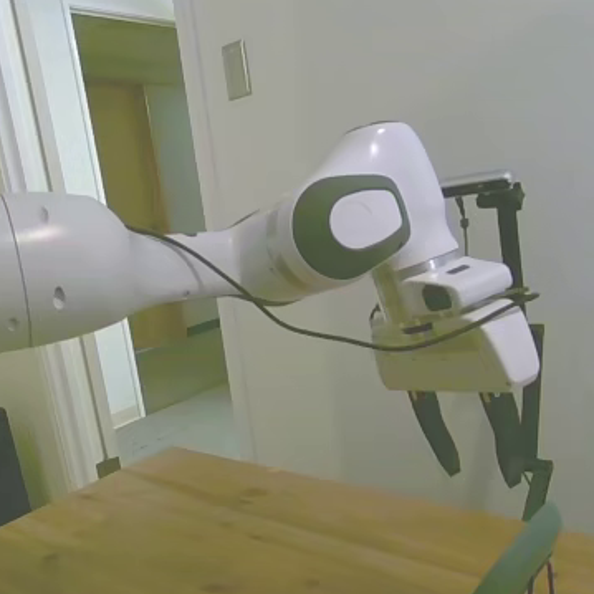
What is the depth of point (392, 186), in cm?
54.5
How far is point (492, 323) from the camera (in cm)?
53.3
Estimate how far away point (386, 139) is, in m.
0.56
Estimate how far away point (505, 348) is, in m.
0.53
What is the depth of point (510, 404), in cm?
58.1
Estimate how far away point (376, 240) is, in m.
0.53
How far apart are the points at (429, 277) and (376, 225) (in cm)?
7.5
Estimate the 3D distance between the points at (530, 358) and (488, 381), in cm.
3.9
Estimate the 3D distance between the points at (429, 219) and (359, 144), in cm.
8.9
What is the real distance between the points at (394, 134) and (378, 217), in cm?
8.9
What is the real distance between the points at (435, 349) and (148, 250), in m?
0.28
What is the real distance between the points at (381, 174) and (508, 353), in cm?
18.3
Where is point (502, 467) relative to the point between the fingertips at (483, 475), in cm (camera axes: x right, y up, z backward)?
0.1, 1.5, 4.7
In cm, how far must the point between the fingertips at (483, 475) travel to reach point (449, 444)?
5.0
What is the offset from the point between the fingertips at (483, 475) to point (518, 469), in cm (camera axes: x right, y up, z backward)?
1.7, 1.3, 4.6
